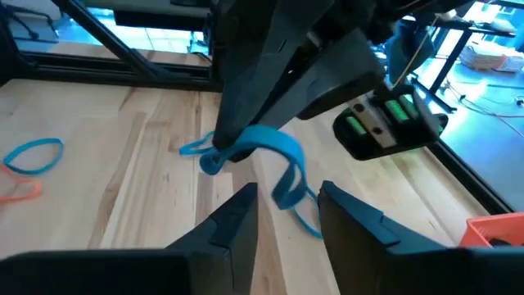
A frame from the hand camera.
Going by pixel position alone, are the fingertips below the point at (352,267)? no
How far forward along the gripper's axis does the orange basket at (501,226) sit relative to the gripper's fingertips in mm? about 151 mm
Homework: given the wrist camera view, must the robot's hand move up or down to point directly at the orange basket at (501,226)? down
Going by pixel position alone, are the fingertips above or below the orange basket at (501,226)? above
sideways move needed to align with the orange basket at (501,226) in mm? 253 mm to the right
